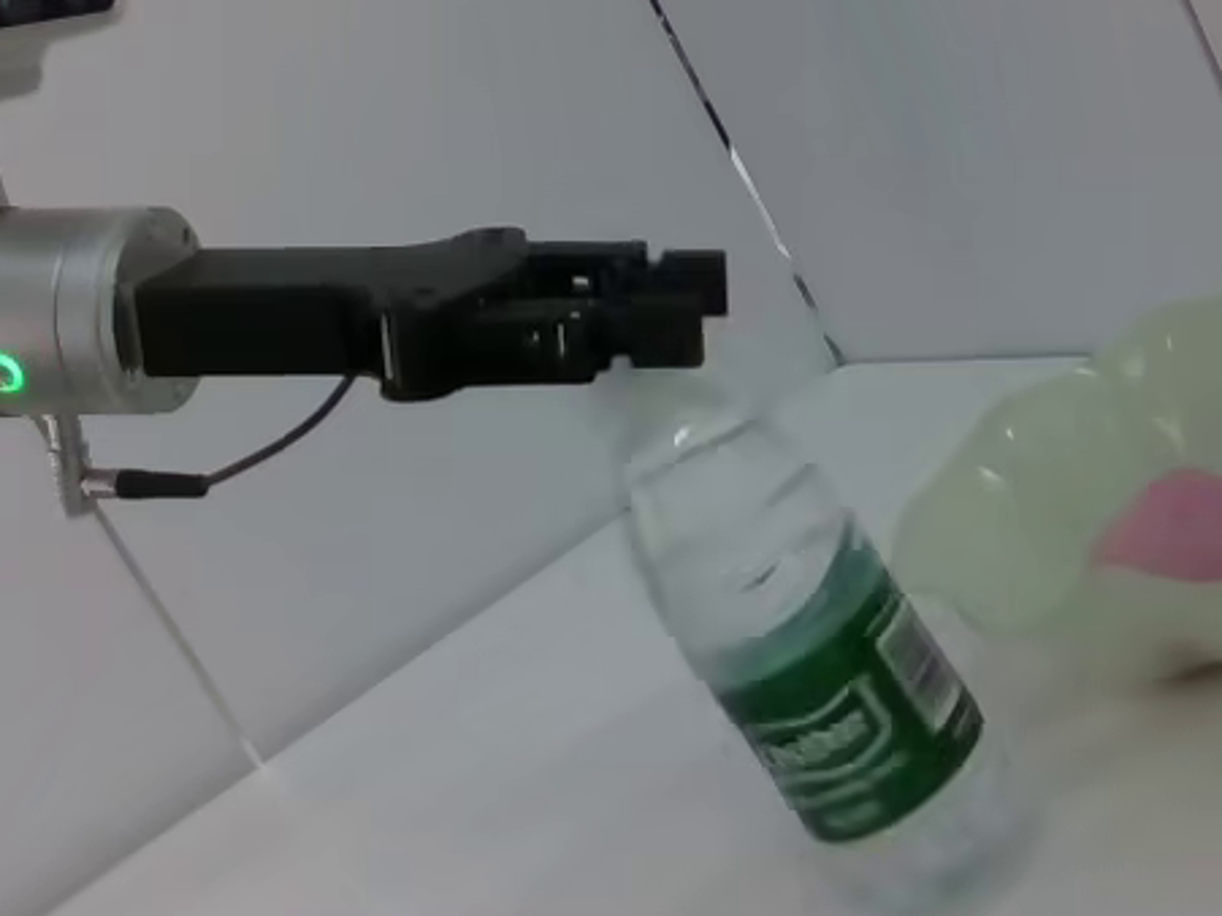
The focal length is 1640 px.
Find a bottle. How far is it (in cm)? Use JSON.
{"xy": [784, 608], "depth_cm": 43.0}
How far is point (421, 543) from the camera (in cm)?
90.7
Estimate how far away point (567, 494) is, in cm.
94.8
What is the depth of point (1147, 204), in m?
0.730
